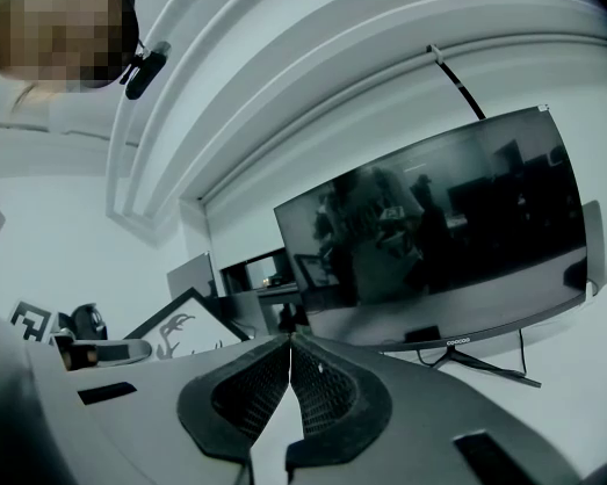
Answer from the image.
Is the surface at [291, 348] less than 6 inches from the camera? Yes.
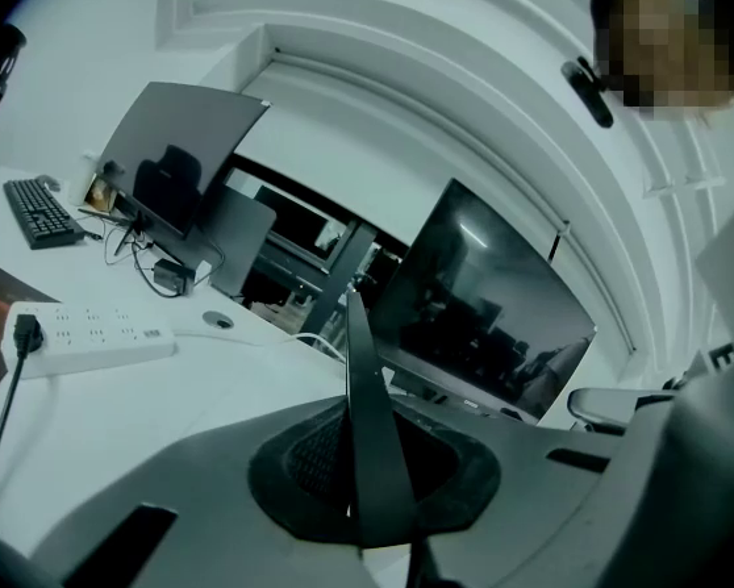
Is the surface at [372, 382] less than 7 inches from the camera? Yes.
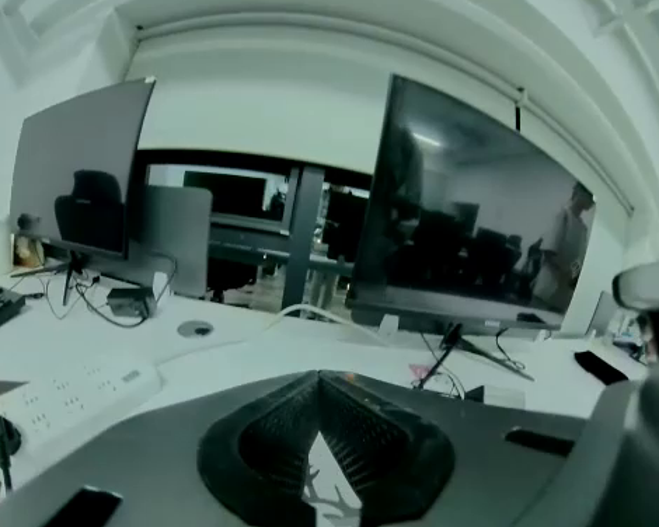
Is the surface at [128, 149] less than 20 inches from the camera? Yes.
